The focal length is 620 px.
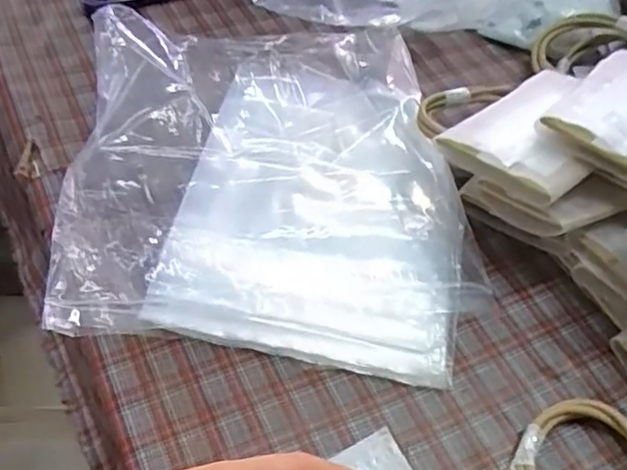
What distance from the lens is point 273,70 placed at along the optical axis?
0.467m

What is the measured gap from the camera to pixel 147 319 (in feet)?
1.044

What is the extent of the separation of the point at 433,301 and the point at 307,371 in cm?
8.2

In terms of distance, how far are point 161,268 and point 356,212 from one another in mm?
123

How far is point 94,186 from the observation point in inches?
14.29

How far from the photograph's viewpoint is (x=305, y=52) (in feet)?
1.579

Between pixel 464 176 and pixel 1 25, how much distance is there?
35.4cm

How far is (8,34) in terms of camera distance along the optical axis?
18.24 inches

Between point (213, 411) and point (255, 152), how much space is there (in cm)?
17.6

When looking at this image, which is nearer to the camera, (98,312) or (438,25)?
(98,312)

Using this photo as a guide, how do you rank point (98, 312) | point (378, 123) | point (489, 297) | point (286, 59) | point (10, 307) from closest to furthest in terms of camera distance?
point (98, 312), point (489, 297), point (378, 123), point (286, 59), point (10, 307)

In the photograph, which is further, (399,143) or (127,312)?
(399,143)

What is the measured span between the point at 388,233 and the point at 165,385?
0.159 metres

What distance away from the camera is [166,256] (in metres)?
0.344

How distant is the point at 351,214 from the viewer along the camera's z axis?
1.247 ft

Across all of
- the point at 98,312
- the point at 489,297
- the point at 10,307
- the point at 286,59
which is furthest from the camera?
the point at 10,307

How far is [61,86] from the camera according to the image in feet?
1.431

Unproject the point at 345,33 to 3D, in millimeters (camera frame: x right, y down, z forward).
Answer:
(24, -154, 488)

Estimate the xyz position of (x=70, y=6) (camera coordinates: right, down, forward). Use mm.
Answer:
(-196, -183, 507)

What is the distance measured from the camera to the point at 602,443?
0.313m

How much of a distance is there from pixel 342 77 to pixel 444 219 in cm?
14.0

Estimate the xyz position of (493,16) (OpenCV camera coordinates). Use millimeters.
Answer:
(140, -170, 501)

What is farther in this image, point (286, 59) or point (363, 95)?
point (286, 59)
